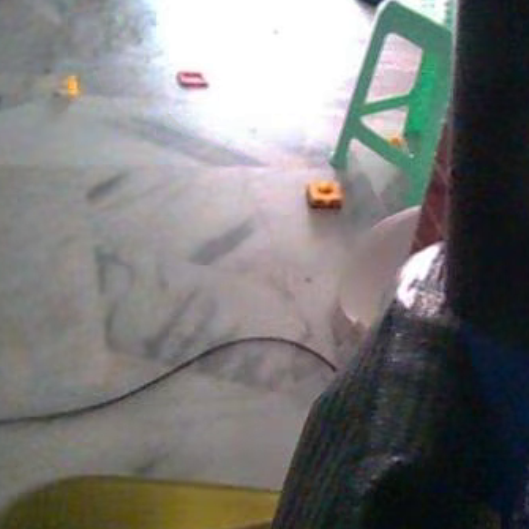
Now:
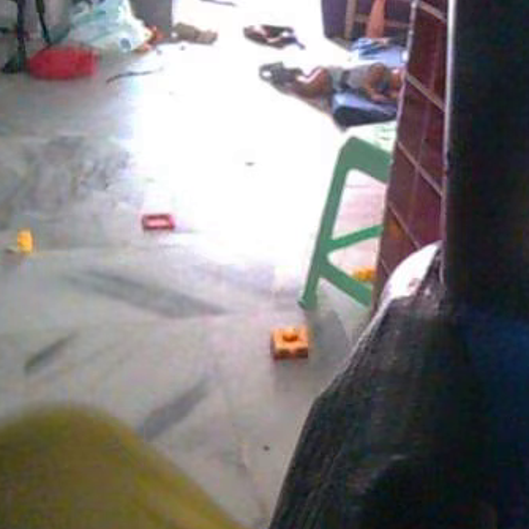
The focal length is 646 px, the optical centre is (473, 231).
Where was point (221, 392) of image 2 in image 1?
[265, 231]
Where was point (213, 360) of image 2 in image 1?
[255, 205]
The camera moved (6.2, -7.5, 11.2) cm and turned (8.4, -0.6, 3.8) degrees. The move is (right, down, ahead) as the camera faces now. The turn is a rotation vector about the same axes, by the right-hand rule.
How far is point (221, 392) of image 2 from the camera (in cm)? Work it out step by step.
In image 1: (265, 231)
Lens distortion: small
Without the rotation = (265, 231) rotated by (-8.4, 0.6, -3.8) degrees = (274, 340)
Disparity in x = 274 − 221 = 53 px
Pixels from centre = 274 − 473 = -199 px
Depth = (focal length × move right − pixels from centre × move ahead) ÷ disparity = (646 × 6.2 − (-199) × 11.2) ÷ 53 = (4005.2 − (-2228.8)) ÷ 53 = 6234 ÷ 53 = 117.6 cm
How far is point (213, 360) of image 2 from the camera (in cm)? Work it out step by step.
In image 1: (255, 205)
Lens distortion: small
Without the rotation = (255, 205) rotated by (-8.4, 0.6, -3.8) degrees = (263, 314)
Disparity in x = 263 − 213 = 50 px
Pixels from centre = 263 − 473 = -210 px
Depth = (focal length × move right − pixels from centre × move ahead) ÷ disparity = (646 × 6.2 − (-210) × 11.2) ÷ 50 = (4005.2 − (-2352)) ÷ 50 = 6357.2 ÷ 50 = 127.1 cm
